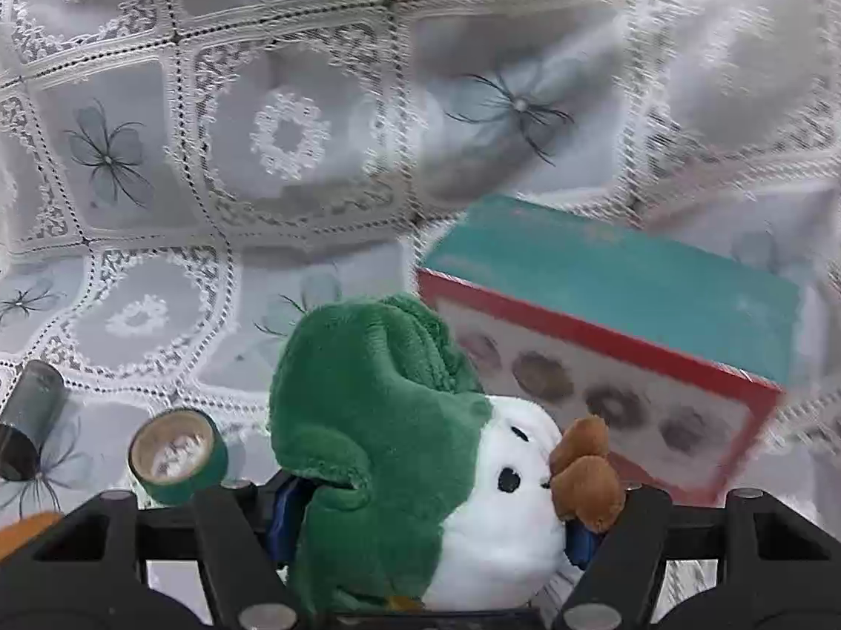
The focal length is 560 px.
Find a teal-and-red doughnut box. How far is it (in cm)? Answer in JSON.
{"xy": [661, 336], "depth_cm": 17.0}
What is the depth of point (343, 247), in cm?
32.1
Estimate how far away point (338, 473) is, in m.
0.104
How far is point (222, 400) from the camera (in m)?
0.278
